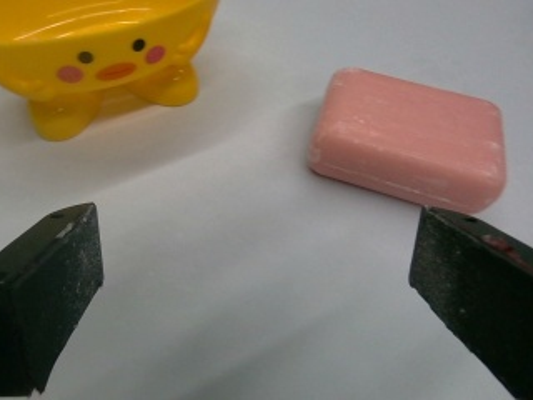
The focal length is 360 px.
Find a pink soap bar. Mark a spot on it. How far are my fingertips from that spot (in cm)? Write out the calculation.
Where the fingertips would meet: pixel (250, 224), depth ≈ 11.4 cm
Pink soap bar: pixel (410, 137), depth ≈ 14.7 cm
Forward = object depth - fingertip depth = 14.7 - 11.4 = 3.3 cm
Right of the fingertips ≈ 6.8 cm
Down from the fingertips ≈ -3.3 cm
Straight-line distance = √(forward² + right² + down²) = √(3.3² + 6.8² + (-3.3)²) = 8.2 cm
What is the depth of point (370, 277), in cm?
14.5
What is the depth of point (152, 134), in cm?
18.3
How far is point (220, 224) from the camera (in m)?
0.156
